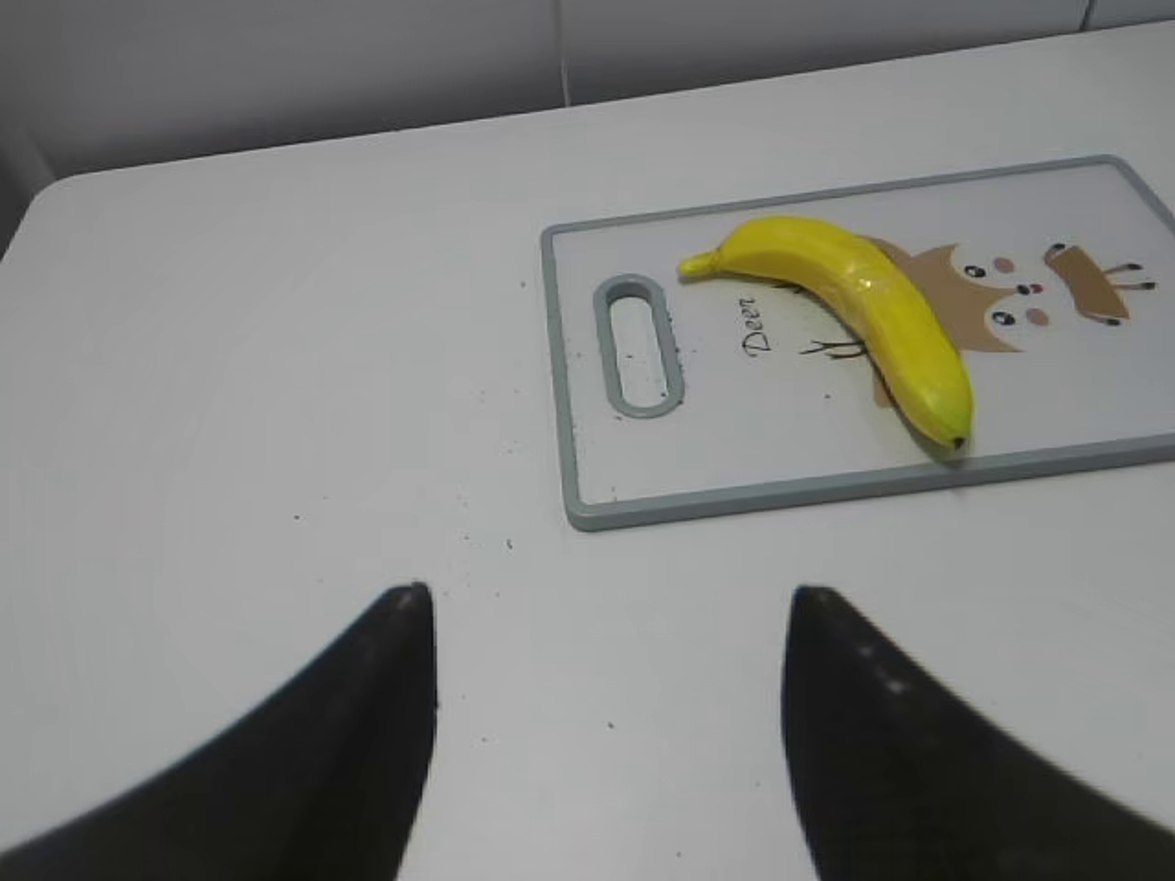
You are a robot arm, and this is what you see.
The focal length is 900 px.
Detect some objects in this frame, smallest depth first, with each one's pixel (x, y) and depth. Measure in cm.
yellow banana: [922, 369], 41.3 cm
white cutting board: [1054, 281], 48.8 cm

